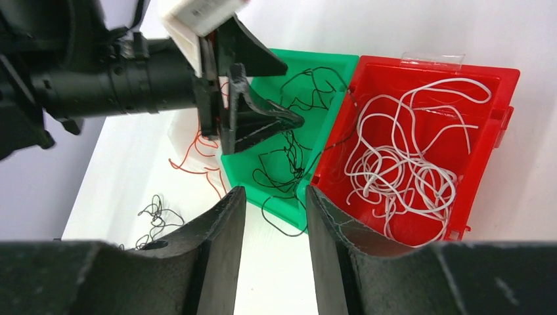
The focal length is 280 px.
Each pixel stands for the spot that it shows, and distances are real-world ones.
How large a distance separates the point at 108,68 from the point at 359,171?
236mm

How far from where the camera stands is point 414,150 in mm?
286

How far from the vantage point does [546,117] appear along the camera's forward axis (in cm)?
23.9

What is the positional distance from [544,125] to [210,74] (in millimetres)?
278

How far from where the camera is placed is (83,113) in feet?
0.68

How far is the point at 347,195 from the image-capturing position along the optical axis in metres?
0.29

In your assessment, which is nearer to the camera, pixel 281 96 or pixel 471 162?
pixel 471 162

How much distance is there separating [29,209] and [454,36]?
0.87 m

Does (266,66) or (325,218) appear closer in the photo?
(325,218)

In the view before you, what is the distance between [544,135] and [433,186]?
0.331 feet

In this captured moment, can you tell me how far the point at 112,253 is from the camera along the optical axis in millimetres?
36

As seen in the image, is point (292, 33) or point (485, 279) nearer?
point (485, 279)

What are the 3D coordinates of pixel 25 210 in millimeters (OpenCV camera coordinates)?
(-573, 120, 643)

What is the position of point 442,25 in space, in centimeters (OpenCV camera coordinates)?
(17.9, -14.5, 30.5)

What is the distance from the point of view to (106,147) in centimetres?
65.8

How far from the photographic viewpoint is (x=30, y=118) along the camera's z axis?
18.4 centimetres

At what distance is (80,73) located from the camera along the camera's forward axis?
192 millimetres
